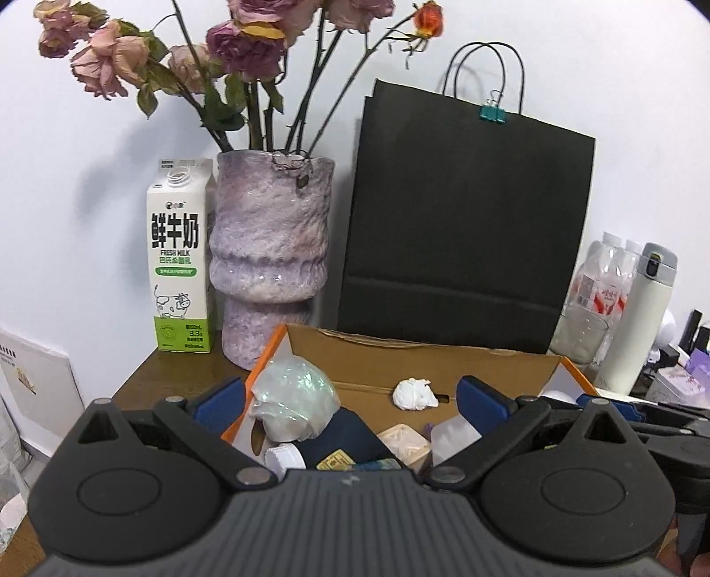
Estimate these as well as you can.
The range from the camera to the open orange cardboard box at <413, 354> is thirty-four centimetres.
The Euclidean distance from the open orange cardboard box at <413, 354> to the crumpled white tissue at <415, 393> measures four centimetres.
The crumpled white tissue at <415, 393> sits thirty-three centimetres from the camera.
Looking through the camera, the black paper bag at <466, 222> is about thirty-one centimetres away.
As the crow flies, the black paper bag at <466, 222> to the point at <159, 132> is forty-three centimetres.
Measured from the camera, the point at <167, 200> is thirty-one centimetres away.
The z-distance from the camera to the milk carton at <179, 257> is thirty-four centimetres.
